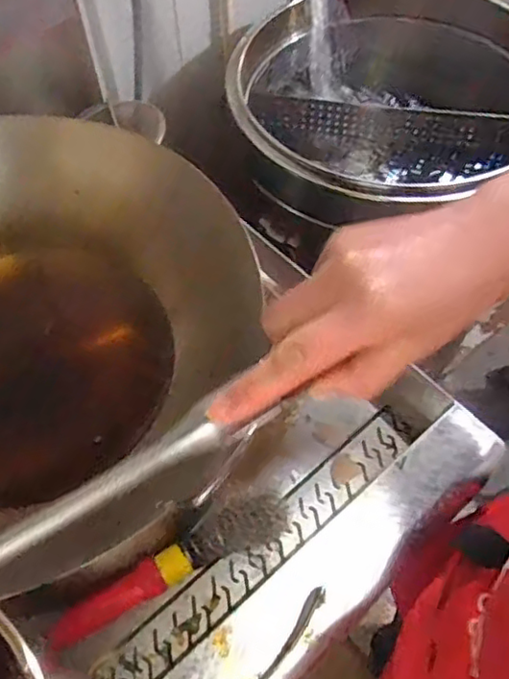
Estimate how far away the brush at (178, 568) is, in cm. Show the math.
Opposite edges: (45, 638), (285, 509)
Physical size across the line of sight ≈ 28.0 cm
Size in pixels = √((285 - 45)² + (638 - 509)²) = 272 px
Focal length ≈ 640 px
Distance from the camera = focal length · physical size / size in pixels = 640 · 28.0 / 272 = 65.9 cm
